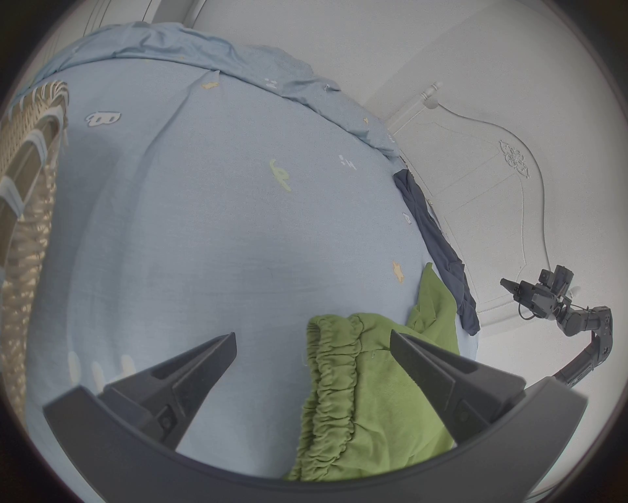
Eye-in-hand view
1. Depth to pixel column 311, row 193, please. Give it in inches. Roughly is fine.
around 8 inches
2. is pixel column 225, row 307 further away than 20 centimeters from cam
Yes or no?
no
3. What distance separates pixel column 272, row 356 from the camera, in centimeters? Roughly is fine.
around 10 centimeters
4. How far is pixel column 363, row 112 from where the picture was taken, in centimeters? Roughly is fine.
around 53 centimeters
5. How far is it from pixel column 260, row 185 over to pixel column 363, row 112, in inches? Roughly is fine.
around 26 inches
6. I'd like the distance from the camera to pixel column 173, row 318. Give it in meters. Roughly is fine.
around 0.08 meters
